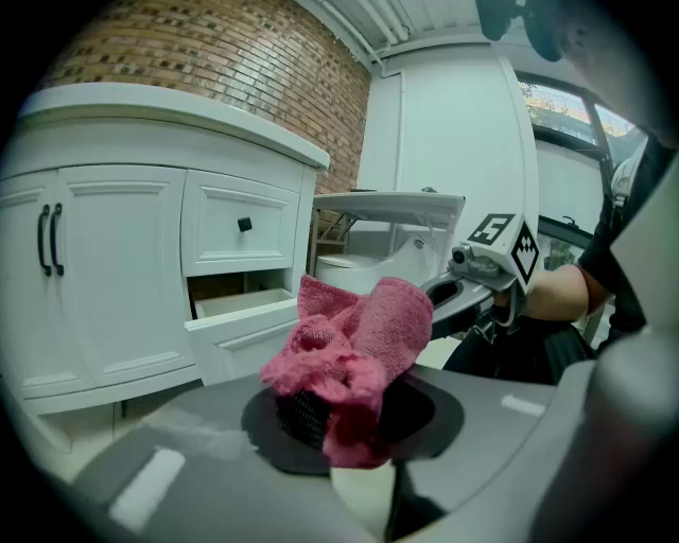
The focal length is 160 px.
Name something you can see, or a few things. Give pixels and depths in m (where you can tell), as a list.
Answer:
- cabinet [117, 276]
- cloth [355, 351]: 0.068 m

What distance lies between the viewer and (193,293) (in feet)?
1.93

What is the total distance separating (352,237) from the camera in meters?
1.38

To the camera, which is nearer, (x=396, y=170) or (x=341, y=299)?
(x=341, y=299)

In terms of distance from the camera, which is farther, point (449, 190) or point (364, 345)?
point (449, 190)

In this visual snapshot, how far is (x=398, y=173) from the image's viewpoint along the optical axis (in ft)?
3.68

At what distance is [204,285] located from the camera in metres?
0.62

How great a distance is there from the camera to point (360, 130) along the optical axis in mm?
1212

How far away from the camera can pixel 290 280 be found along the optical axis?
1.621 feet

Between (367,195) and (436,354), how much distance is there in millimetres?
908

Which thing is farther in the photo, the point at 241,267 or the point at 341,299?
the point at 241,267

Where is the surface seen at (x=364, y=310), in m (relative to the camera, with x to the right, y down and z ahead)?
(0.012, 0.018, 0.084)

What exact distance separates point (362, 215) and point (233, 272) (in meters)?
0.86

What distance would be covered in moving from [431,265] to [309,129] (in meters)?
1.14

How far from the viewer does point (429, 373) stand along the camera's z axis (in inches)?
2.68

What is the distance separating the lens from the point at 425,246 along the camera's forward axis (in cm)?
67.9

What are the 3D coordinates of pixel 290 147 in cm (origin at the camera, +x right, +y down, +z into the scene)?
(-13.3, -32.6, 33.4)

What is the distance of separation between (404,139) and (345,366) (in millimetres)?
1639
